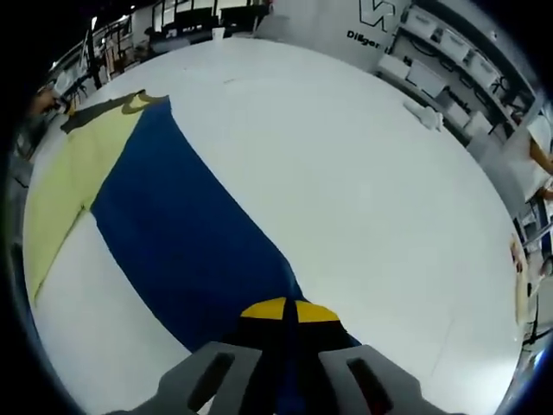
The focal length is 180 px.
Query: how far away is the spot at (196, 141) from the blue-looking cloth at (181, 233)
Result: 5 inches
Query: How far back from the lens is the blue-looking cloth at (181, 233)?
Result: 5 inches
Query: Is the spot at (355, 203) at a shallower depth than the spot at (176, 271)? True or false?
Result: false
